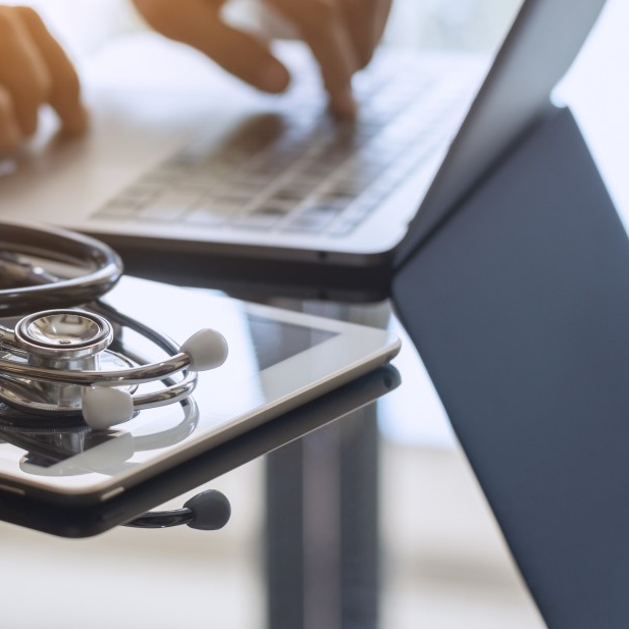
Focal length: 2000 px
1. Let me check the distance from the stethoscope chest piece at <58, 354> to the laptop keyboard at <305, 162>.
About 33 cm, straight-line.
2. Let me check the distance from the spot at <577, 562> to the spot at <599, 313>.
About 17 cm, straight-line.
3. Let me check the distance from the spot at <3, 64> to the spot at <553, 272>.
About 30 cm, straight-line.
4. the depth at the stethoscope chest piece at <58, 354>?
Its depth is about 55 cm.
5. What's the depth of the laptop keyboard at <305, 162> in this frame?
86 cm or so.
